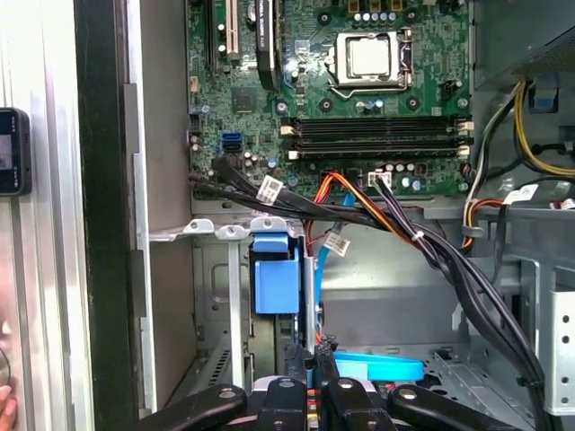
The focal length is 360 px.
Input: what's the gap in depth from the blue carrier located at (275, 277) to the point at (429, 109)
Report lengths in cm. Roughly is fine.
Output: 13 cm.
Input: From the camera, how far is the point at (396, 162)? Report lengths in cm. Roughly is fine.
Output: 30 cm.
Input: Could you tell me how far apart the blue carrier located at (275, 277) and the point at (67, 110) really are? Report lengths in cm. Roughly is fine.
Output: 28 cm.
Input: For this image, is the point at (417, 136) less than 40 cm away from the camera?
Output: Yes.
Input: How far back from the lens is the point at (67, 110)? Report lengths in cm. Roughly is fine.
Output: 33 cm.
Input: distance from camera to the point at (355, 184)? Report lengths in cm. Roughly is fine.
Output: 27 cm.
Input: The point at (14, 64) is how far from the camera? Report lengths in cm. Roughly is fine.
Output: 33 cm.
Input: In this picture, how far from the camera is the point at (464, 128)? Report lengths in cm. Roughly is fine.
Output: 29 cm.
